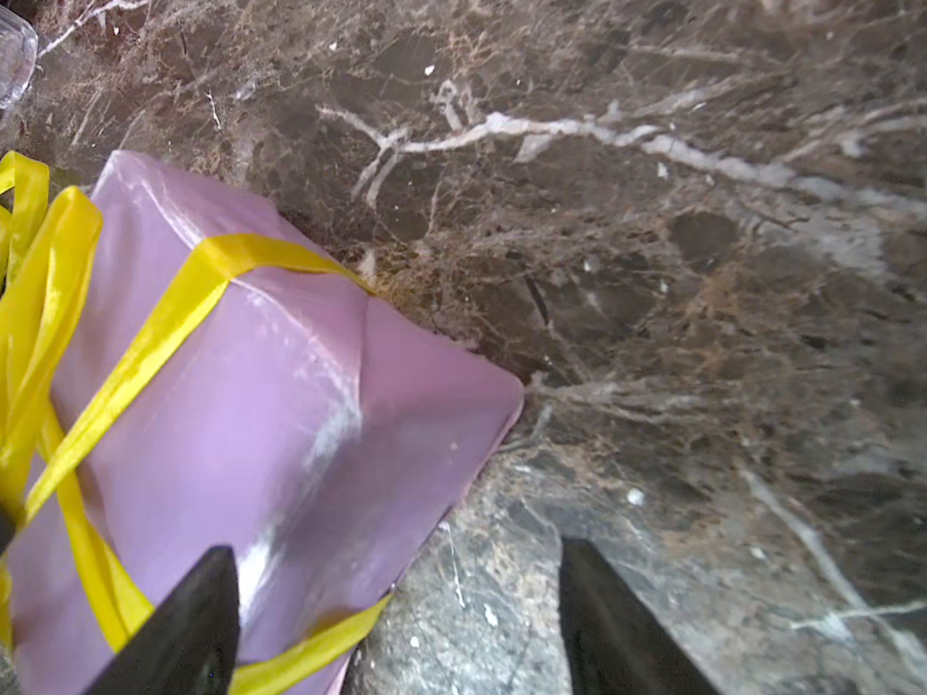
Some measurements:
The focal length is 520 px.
Are my fingertips within 9 centimetres of the yellow ribbon at pixel (49,238)? True or false?
false
Are my fingertips within 6 centimetres of the lilac gift box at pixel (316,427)? True or false?
true
